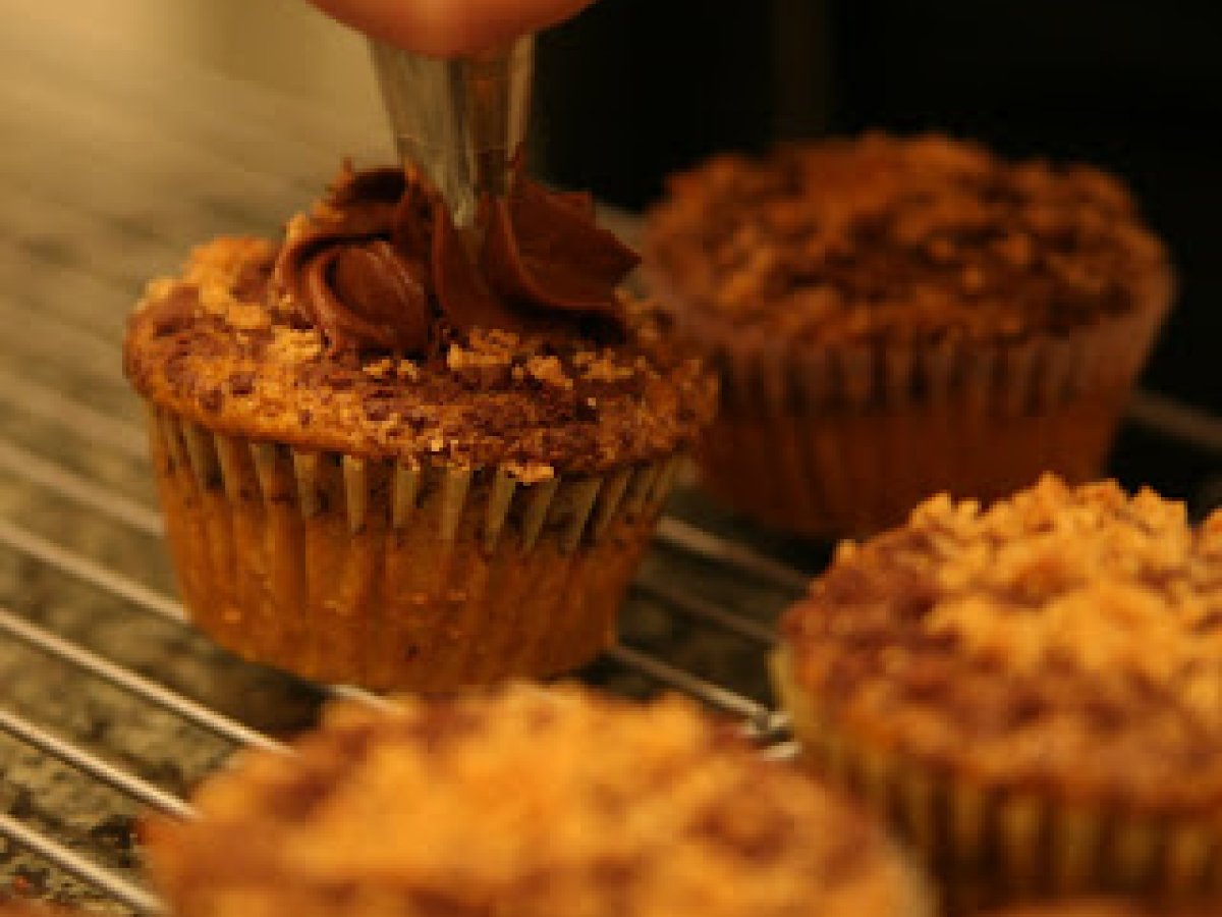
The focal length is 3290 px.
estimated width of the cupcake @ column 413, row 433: 3 in
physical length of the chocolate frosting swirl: 2 in
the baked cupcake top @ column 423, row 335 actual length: 3 in
